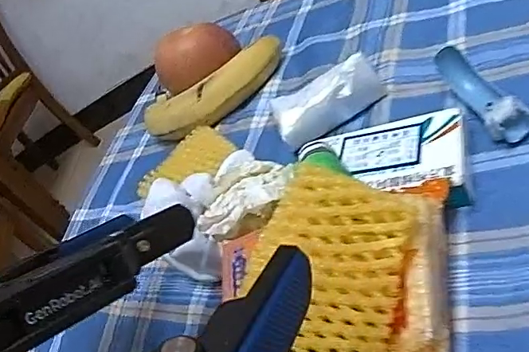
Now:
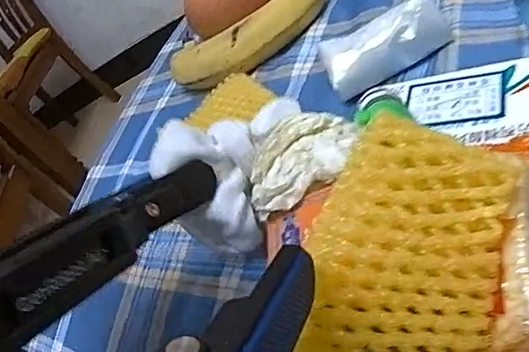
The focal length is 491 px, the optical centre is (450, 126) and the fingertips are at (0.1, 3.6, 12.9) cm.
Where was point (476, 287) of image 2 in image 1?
[379, 303]
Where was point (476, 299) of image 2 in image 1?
[379, 313]
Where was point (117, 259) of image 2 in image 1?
[116, 285]
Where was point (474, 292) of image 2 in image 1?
[378, 308]
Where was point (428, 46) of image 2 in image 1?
[363, 101]
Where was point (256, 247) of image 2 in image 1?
[219, 277]
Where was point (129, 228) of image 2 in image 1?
[128, 258]
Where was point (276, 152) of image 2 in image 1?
[221, 191]
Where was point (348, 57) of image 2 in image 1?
[294, 113]
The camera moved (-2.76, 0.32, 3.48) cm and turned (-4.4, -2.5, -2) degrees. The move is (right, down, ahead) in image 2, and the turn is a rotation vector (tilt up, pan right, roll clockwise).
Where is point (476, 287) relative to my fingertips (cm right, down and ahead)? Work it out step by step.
In image 1: (379, 303)
Lens distortion: too large to triangulate
Depth ≈ 13.8 cm
Right of the camera ≈ 0.7 cm
Down from the camera ≈ 4.7 cm
From the fingertips = (right, down, depth) − fingertips = (0.7, 4.7, 13.8) − (0.1, 3.6, 12.9) = (0.6, 1.1, 0.9) cm
Would closing now pinch that exact spot? maybe
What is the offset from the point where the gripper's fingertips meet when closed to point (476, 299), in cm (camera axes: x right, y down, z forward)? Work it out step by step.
In image 1: (379, 313)
Lens distortion: too large to triangulate
Depth ≈ 13.8 cm
Right of the camera ≈ 0.7 cm
Down from the camera ≈ 5.1 cm
From the fingertips = (right, down, depth) − fingertips = (0.7, 5.1, 13.8) − (0.1, 3.6, 12.9) = (0.6, 1.5, 0.9) cm
Would closing now pinch that exact spot? maybe
